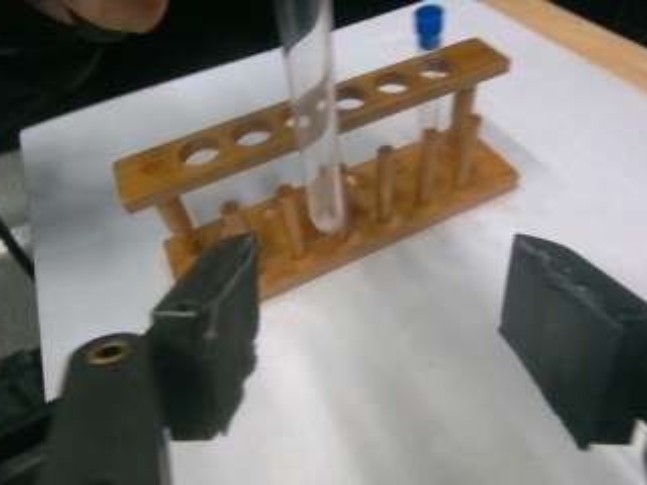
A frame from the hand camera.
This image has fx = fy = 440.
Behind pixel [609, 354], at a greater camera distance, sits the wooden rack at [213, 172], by 16 centimetres.
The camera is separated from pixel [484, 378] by 23 centimetres.
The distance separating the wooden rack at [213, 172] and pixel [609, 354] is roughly 20 centimetres.
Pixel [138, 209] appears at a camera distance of 22 centimetres.
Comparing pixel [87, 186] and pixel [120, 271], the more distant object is pixel [87, 186].
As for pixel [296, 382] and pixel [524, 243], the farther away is pixel [296, 382].
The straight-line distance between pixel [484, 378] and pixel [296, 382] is 10 centimetres.
